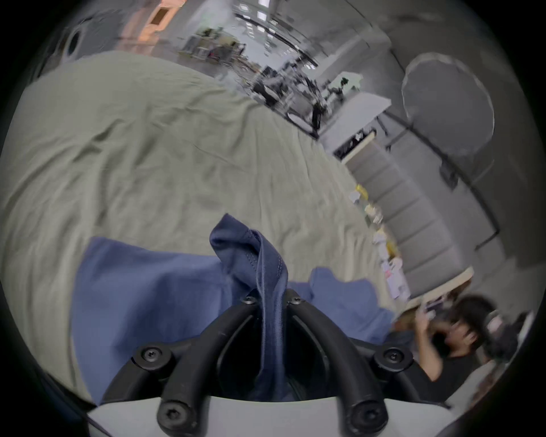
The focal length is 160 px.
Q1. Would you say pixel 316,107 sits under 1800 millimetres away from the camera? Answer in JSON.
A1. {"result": false}

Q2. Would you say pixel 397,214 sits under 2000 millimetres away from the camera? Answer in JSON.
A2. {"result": true}

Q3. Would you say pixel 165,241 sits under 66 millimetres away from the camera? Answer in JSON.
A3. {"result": false}

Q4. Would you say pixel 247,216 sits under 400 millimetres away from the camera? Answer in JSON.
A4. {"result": true}

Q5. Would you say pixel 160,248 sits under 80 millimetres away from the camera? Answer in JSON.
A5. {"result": false}

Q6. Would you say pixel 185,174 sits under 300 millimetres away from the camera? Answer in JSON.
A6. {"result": true}

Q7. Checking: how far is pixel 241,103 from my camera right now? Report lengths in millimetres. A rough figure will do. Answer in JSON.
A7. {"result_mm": 554}

